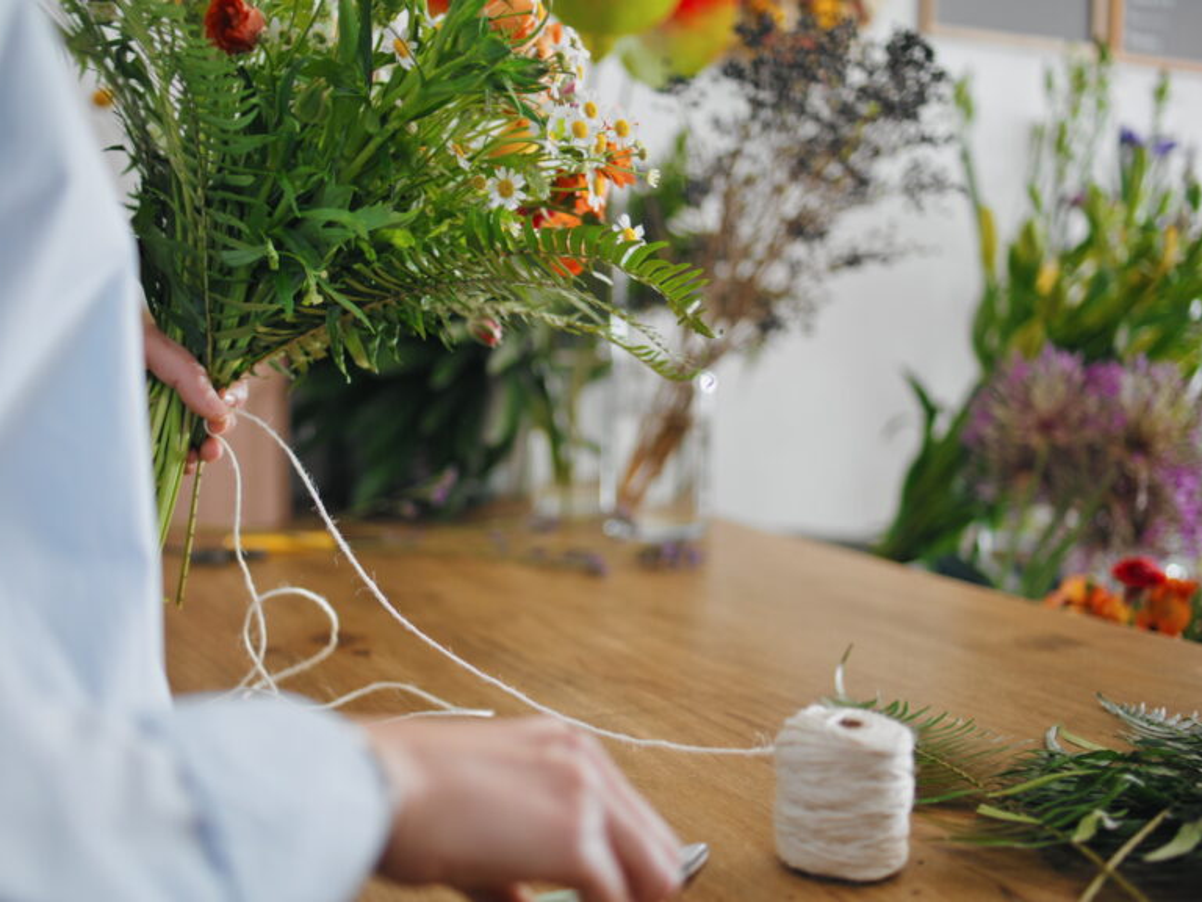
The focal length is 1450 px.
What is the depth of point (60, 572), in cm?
63.6
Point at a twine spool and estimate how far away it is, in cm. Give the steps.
Position in the image: (844, 793)
Endpoints: (841, 708), (849, 879)
Size in the image = √((849 − 841)² + (879 − 708)²) = 171 px
Physical size ≈ 8.5 cm
Depth = focal length × physical size / size in the image = 1450 × 8.5 / 171 = 72.1 cm
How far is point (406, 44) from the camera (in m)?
0.83
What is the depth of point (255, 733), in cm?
61.9
